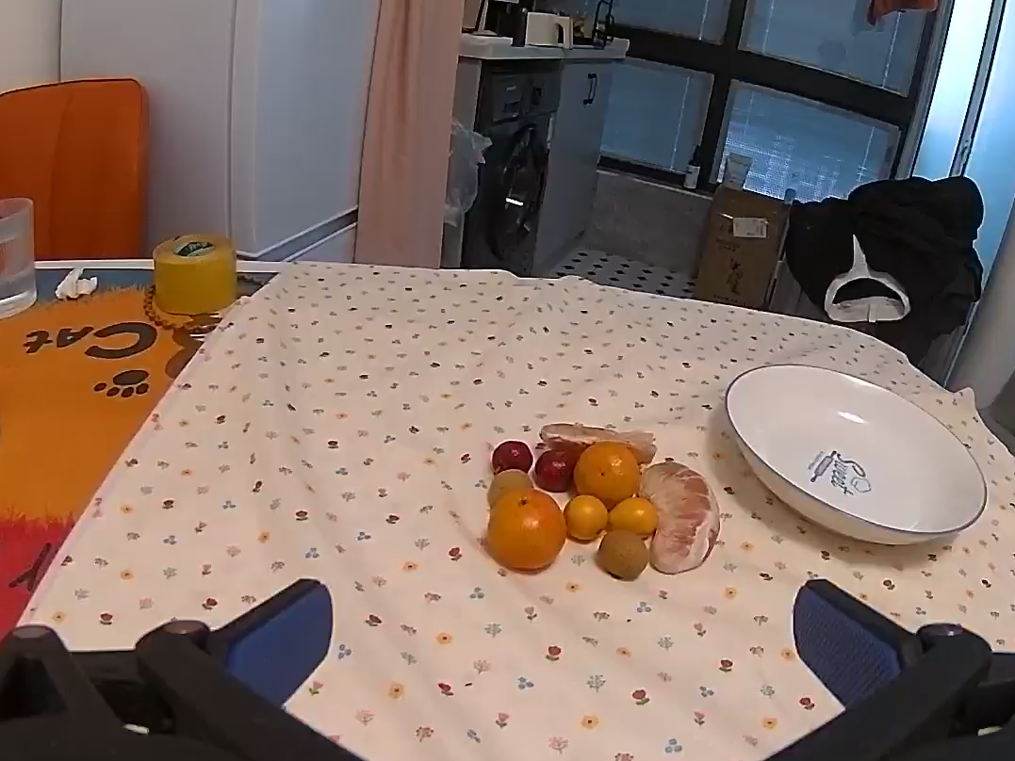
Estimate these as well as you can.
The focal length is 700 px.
If the arm must grab whichever item is horizontally nearer the right edge of the image, which does it take, the large orange seen at [527, 530] or the yellow tape roll seen at [195, 272]?
Answer: The large orange
If something were placed exactly halfway between the yellow tape roll seen at [195, 272] and the large orange seen at [527, 530], would it appear to the right of the yellow tape roll seen at [195, 272]?
Answer: Yes
With only the camera's flash as light, would the brownish round fruit seen at [623, 553] receive more flash light than the yellow tape roll seen at [195, 272]?
Answer: Yes
With fake shallow focus locked on the nearest part of the scene, which of the yellow tape roll seen at [195, 272] or the brownish round fruit seen at [623, 553] would look softer?
Answer: The yellow tape roll
